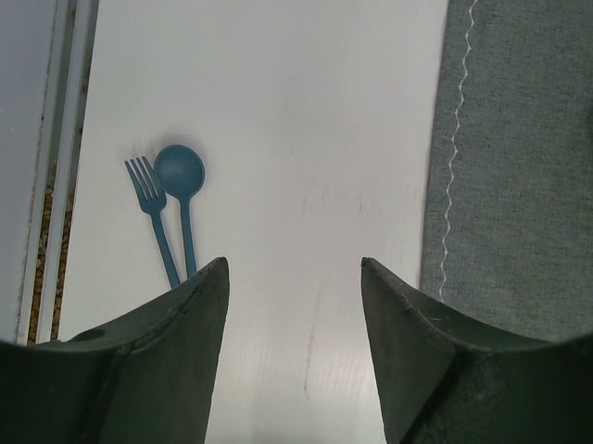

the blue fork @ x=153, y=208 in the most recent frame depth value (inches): 12.2
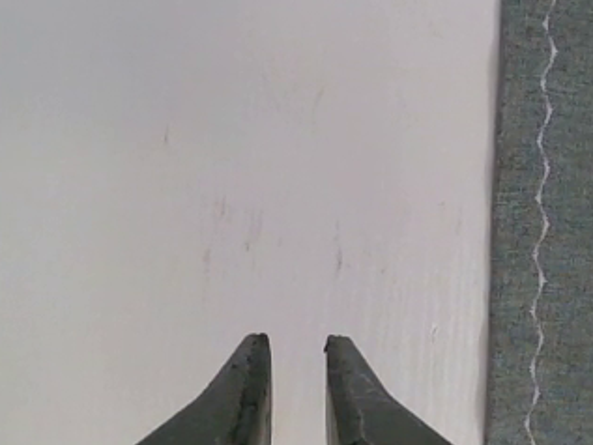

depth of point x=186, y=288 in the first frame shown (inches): 4.3
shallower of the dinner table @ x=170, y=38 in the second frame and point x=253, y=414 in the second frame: point x=253, y=414 in the second frame
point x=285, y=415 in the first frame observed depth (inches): 12.9
